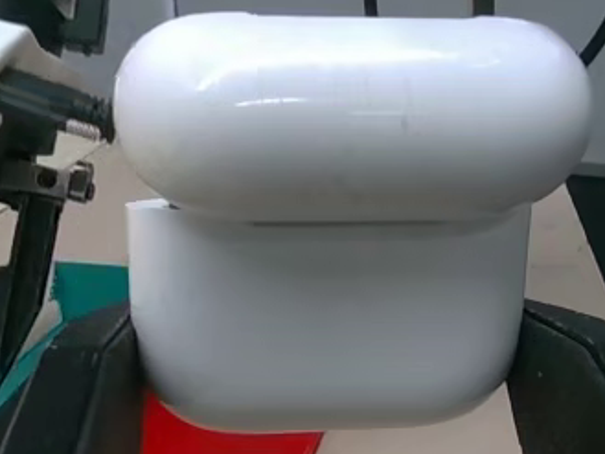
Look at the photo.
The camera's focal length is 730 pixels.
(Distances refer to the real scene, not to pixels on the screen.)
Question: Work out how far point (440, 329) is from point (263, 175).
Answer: 1.2 in

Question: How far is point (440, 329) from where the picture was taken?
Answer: 3.4 in

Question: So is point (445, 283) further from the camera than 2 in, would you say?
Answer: Yes

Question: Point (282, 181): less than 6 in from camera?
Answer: Yes

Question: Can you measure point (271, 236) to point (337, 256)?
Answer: 0.3 in

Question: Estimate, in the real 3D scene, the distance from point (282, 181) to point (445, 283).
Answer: 1.0 in

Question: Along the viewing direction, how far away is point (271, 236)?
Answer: 3.3 in

